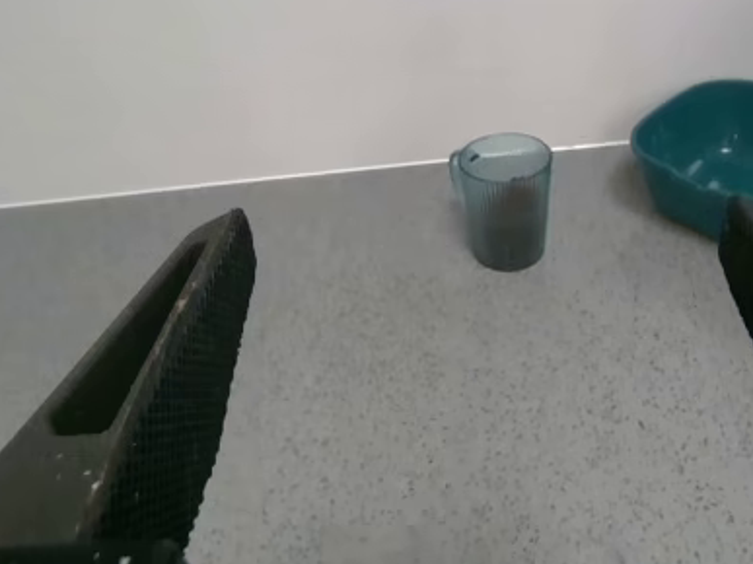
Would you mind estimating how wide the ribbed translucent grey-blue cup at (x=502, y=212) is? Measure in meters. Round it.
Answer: 0.08 m
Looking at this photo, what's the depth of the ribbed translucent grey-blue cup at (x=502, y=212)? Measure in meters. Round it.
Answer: 0.57 m
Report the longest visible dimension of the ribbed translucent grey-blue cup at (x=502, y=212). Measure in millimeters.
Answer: 129 mm
